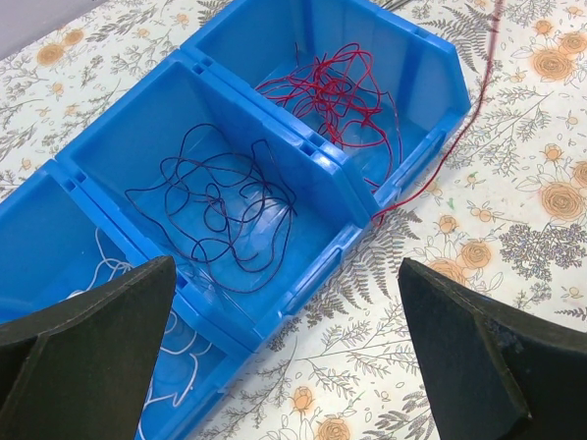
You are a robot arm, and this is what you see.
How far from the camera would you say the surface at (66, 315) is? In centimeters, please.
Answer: 8.6 centimeters
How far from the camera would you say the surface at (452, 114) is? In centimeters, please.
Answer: 37.1 centimeters
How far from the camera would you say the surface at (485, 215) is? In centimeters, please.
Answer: 38.8 centimeters
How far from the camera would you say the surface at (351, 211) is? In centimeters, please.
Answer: 32.5 centimeters
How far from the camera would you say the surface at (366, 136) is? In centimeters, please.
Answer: 43.2 centimeters
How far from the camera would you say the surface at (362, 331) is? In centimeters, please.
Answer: 36.3 centimeters
